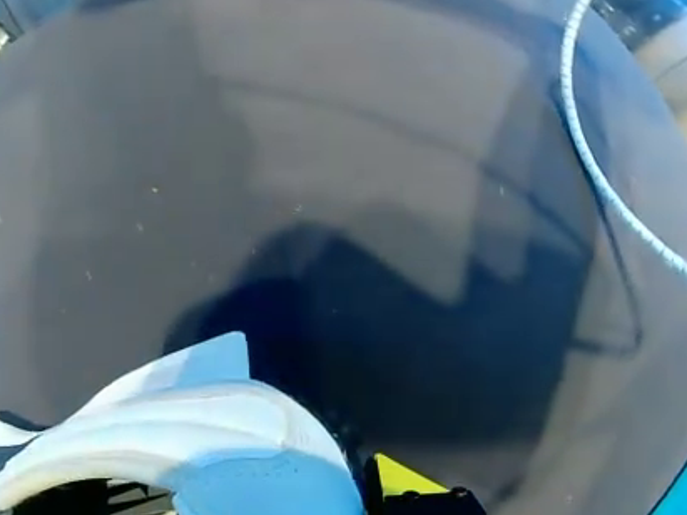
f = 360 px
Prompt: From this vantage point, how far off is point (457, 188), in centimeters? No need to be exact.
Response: The camera is 19 cm from point (457, 188).

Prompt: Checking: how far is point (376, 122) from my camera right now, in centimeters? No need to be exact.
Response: Roughly 19 cm.

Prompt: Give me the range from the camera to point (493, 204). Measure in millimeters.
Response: I'd estimate 192 mm.

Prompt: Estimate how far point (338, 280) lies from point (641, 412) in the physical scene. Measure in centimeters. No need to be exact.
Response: 25 cm

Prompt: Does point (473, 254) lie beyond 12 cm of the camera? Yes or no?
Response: yes

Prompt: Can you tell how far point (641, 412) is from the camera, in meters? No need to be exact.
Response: Point (641, 412) sits about 0.18 m away.

